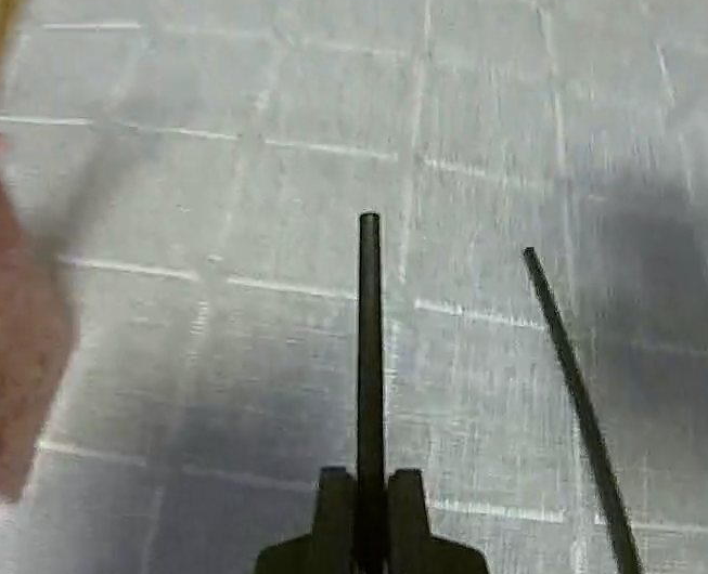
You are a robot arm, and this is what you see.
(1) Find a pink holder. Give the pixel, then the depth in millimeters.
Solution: Not found
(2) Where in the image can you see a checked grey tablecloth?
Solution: <504, 74>
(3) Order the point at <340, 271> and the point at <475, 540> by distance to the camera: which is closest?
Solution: The point at <475, 540>
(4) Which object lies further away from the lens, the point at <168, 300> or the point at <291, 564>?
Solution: The point at <168, 300>
